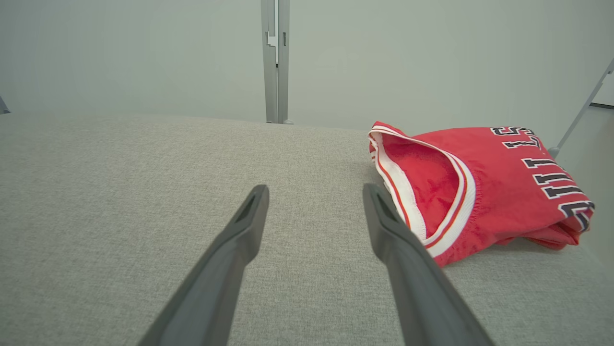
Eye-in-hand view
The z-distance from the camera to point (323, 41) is 628 mm.
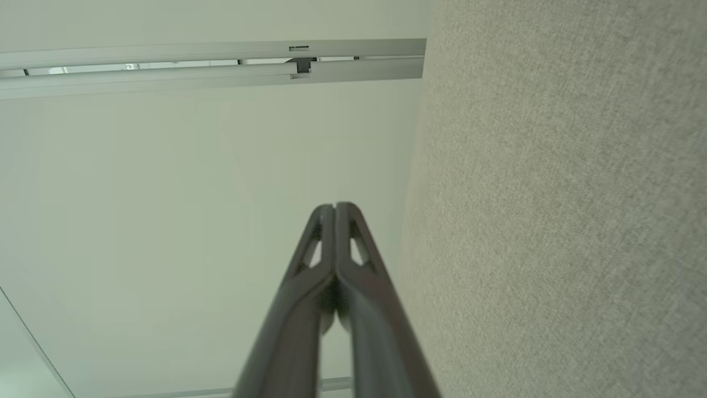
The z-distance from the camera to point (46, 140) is 673 mm.
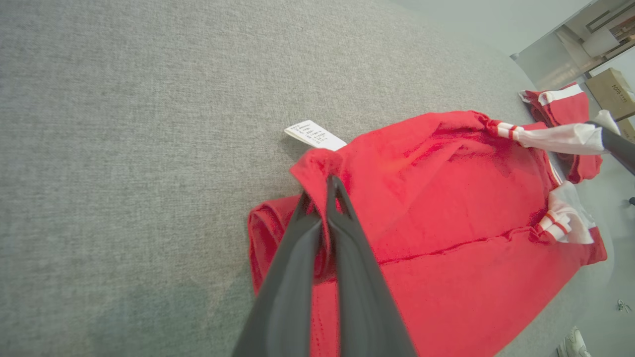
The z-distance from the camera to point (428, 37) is 288 mm.
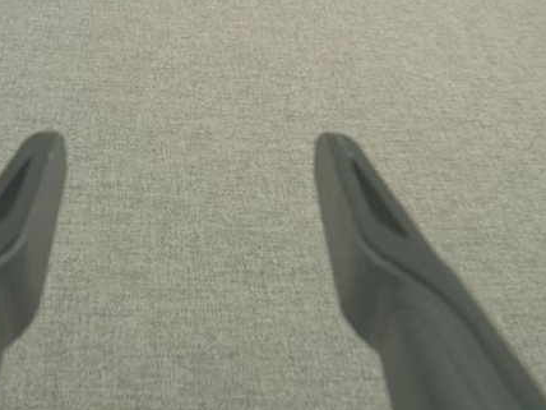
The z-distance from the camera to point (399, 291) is 85 mm.
